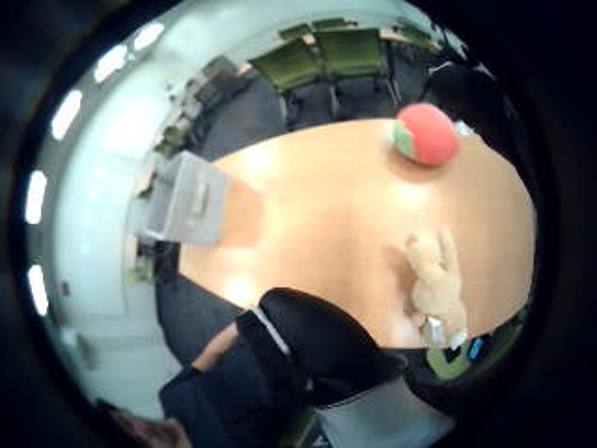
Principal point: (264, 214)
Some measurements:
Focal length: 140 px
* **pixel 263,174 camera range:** 0.367 m
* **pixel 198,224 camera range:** 0.349 m
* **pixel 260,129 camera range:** 1.601 m
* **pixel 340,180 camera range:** 0.261 m
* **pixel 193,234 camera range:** 0.335 m
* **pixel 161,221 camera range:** 0.520 m
